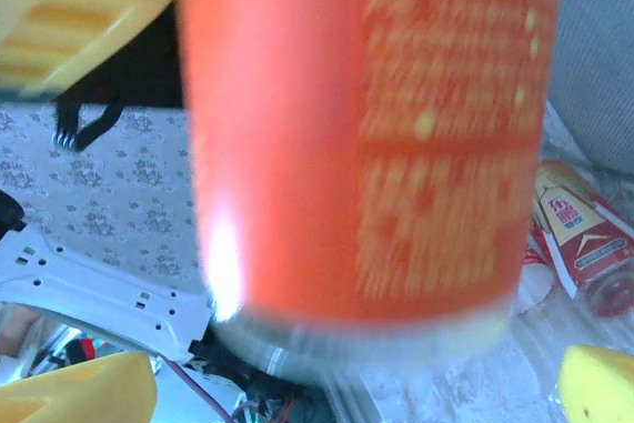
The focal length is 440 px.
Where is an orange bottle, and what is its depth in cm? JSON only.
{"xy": [366, 74], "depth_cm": 4.5}
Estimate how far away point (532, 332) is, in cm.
37.8
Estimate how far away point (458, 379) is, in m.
0.398
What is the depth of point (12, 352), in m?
1.198
